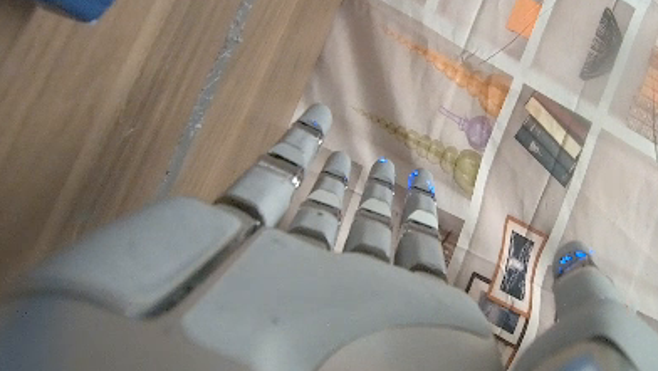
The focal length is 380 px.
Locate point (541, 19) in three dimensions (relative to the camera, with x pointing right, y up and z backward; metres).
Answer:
(0.311, 0.227, -0.488)

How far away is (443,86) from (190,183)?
349mm

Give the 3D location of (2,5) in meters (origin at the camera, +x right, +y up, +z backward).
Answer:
(-0.094, 0.050, -0.135)

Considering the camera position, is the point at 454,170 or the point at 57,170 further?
the point at 454,170

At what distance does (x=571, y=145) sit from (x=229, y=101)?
18.33 inches

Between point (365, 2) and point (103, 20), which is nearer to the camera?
point (103, 20)

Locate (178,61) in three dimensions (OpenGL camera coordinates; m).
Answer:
(-0.080, 0.065, -0.231)

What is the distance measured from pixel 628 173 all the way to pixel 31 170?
641mm

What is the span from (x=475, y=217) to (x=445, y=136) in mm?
115

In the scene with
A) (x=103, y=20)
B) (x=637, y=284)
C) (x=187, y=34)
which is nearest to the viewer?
(x=103, y=20)

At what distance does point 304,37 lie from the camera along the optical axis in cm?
43.3

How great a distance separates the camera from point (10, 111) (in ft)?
0.507

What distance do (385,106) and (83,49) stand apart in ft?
1.295

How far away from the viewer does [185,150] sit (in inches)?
11.20

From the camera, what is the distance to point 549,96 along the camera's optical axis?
1.611 feet

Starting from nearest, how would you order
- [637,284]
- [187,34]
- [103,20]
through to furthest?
[103,20], [187,34], [637,284]

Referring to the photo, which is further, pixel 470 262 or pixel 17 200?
pixel 470 262

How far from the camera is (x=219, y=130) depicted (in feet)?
1.061

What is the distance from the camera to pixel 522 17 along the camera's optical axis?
0.491 meters

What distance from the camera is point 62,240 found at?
8.30 inches

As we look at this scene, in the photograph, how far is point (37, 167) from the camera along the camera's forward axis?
177mm

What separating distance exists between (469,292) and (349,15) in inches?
15.77

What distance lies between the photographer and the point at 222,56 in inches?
10.79
